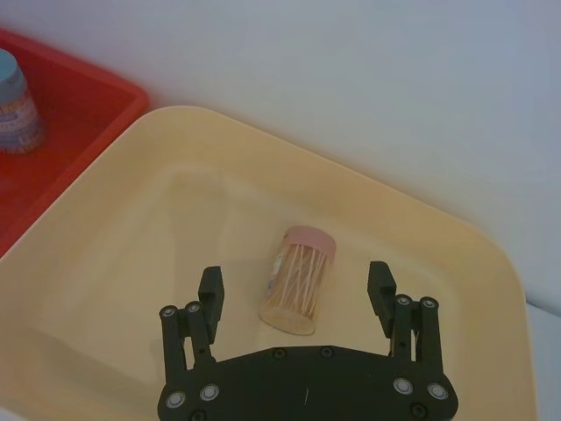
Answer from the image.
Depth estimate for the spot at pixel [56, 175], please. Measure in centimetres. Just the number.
30.3

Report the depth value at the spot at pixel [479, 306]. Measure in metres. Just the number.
0.299

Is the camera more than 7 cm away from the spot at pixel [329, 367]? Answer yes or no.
yes

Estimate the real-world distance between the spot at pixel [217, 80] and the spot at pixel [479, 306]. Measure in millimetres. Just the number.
301

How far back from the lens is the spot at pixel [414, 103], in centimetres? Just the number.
24.4

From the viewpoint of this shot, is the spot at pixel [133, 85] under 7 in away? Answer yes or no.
no

